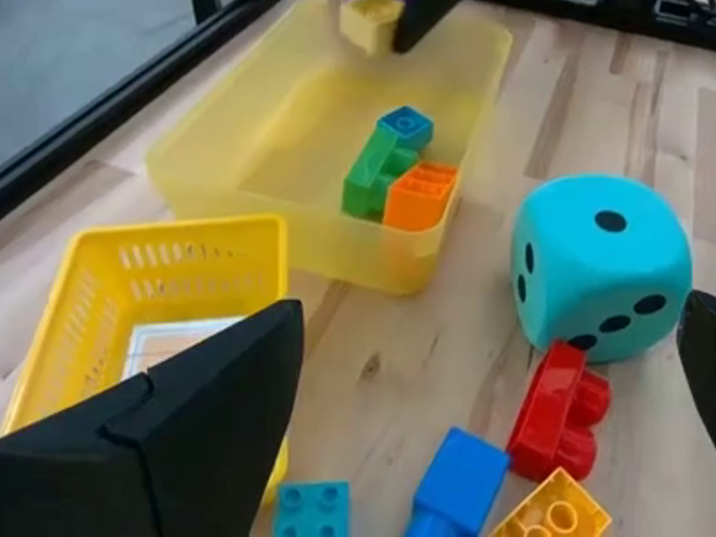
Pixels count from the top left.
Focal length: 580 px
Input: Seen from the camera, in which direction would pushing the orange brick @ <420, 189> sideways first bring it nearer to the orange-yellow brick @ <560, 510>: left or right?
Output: Right
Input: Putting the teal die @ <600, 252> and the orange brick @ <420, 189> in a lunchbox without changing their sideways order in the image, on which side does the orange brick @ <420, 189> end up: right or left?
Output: Left
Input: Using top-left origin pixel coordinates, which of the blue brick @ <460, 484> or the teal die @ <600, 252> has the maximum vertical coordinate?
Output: The blue brick
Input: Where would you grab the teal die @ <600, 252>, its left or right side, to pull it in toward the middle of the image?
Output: Left
